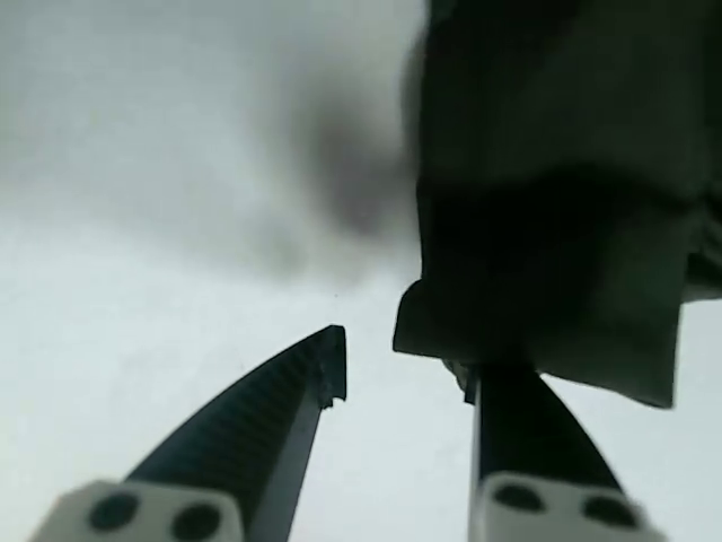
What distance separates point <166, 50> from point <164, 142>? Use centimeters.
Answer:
Approximately 1.9 cm.
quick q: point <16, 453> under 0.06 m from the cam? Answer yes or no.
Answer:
No.
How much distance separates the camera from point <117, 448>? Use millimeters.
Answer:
The camera is 147 mm from point <117, 448>.
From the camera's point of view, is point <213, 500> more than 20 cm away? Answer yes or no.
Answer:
No.
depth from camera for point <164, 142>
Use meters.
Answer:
Somewhere near 0.112 m.
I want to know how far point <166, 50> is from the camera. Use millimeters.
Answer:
Around 104 mm.
